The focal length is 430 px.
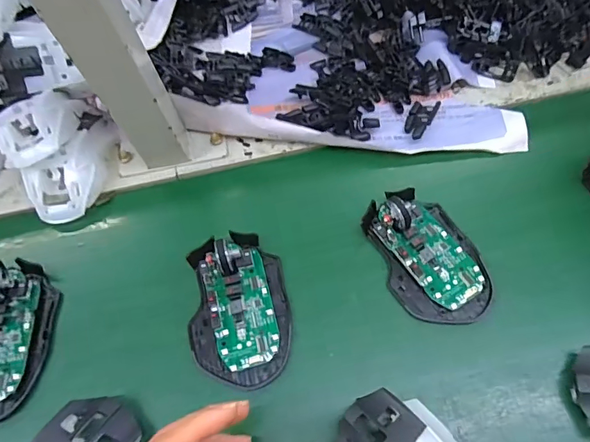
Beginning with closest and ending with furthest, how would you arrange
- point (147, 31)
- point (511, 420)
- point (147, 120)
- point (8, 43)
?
1. point (511, 420)
2. point (147, 120)
3. point (8, 43)
4. point (147, 31)

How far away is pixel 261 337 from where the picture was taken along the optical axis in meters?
0.315

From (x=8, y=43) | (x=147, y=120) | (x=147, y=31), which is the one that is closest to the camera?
(x=147, y=120)

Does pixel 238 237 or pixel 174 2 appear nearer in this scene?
pixel 238 237

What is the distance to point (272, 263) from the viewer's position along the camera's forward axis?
0.344m

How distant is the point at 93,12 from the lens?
0.860ft

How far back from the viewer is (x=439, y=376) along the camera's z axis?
29.5 centimetres

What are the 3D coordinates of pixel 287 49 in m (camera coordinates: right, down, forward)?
(-0.007, -0.183, 0.462)

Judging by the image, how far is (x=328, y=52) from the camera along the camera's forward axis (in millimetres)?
445

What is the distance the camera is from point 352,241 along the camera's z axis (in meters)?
0.367

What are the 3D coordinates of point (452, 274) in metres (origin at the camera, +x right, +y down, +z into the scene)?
(0.119, 0.040, 0.321)

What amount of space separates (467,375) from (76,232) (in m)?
0.329

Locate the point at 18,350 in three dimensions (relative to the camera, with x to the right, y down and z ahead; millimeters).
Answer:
(-198, 93, 325)

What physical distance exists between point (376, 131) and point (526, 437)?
0.266 meters

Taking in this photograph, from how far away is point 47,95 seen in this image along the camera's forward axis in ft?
1.297

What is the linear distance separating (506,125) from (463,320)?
0.612ft

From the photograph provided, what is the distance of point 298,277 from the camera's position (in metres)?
0.344

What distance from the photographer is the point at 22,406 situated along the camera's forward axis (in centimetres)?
31.6

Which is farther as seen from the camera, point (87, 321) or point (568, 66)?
point (568, 66)

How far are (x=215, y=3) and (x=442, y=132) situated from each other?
0.299 m

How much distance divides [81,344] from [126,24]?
23.3 centimetres

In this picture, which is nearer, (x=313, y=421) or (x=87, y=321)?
(x=313, y=421)

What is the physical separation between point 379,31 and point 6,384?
1.469ft
